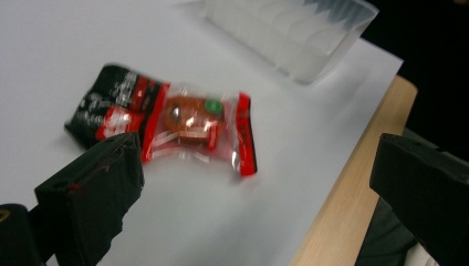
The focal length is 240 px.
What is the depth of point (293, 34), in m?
0.32
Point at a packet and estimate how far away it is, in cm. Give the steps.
Location: (190, 123)
Edges: (80, 102), (252, 139)
Size in the image = sqrt((252 - 80)**2 + (139 - 102)**2) = 176 px
Physical size ~ 15.2 cm
Distance from the camera = focal length * physical size / size in the image = 240 * 15.2 / 176 = 20.7 cm
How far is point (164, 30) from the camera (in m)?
0.35
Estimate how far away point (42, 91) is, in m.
0.23
